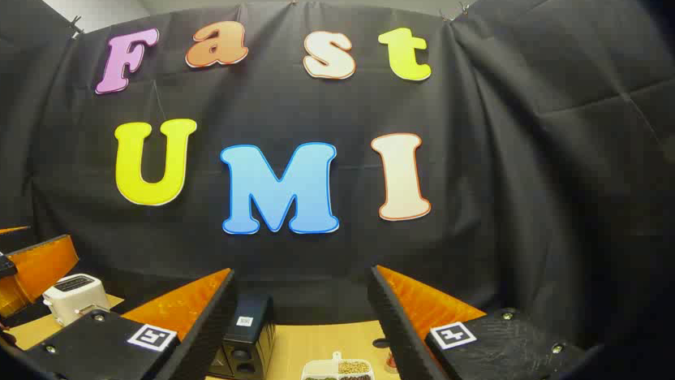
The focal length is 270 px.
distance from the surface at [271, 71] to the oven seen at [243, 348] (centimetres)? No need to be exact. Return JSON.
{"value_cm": 84}
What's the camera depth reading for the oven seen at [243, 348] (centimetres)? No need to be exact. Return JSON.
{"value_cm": 37}
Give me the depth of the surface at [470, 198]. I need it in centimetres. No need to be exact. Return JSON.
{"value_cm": 79}
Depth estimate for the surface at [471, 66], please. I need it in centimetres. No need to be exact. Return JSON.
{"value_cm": 81}
